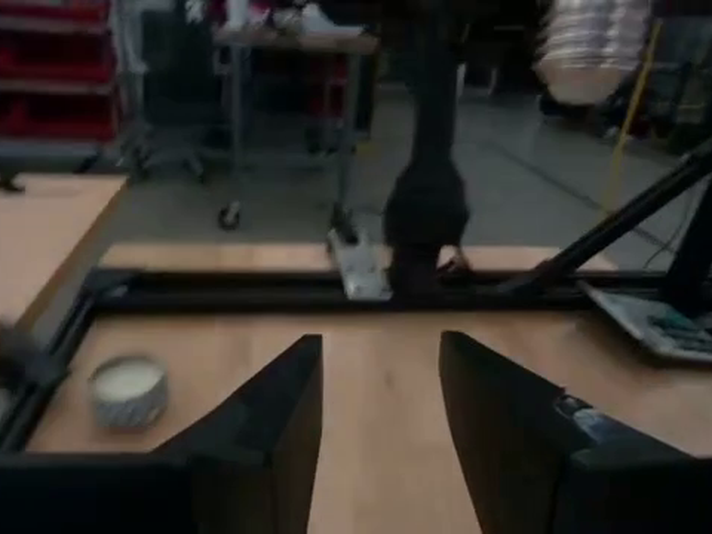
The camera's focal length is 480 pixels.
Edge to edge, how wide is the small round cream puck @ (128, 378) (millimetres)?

64 millimetres

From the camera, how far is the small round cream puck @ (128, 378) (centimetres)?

43.7 centimetres

